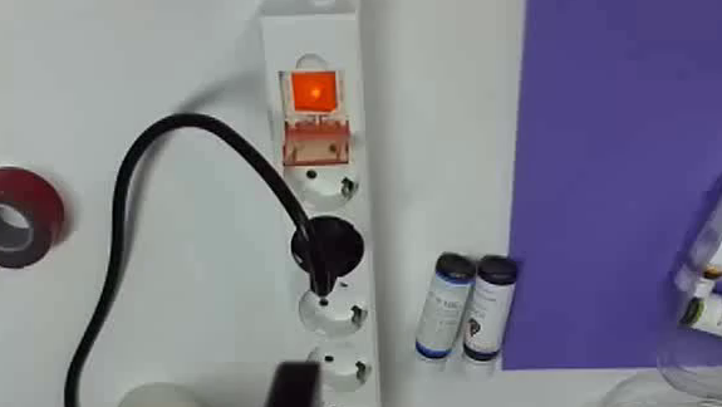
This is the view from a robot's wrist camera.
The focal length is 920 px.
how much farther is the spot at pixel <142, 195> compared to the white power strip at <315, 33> ~7.8 cm
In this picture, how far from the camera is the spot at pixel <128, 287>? ~56.6 cm
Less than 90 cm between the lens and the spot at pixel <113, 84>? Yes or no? yes
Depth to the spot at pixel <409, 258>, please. ~55.3 cm
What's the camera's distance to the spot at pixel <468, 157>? ~52.2 cm
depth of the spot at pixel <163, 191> ~53.5 cm
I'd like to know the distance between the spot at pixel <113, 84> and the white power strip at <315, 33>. ~12.0 cm
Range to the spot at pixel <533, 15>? ~48.3 cm
